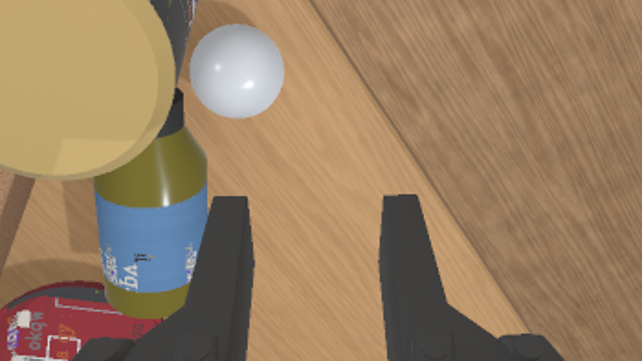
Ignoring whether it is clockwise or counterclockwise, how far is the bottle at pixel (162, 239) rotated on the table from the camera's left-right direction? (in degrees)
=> 86
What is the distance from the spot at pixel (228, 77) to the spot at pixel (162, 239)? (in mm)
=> 76
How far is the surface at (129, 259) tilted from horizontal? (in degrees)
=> 19
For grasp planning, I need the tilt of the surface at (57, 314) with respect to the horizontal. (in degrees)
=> 0
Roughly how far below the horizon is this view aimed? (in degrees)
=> 60
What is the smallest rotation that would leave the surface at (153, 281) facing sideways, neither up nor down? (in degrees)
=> 86
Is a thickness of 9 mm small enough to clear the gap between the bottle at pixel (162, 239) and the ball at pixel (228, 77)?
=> Nope.
